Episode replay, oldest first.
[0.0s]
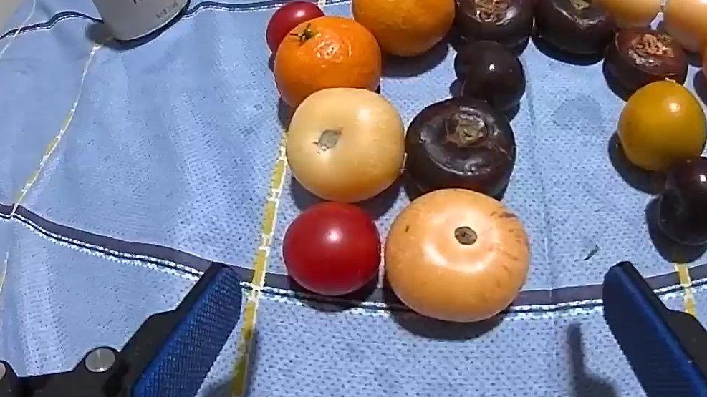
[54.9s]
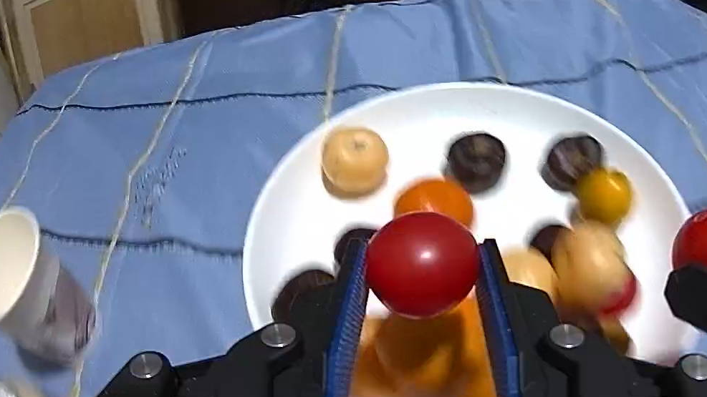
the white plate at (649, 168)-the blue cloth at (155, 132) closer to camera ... the white plate
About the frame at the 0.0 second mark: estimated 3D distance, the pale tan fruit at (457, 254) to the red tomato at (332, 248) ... 3.7 cm
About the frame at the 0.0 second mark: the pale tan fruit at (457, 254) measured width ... 4.3 cm
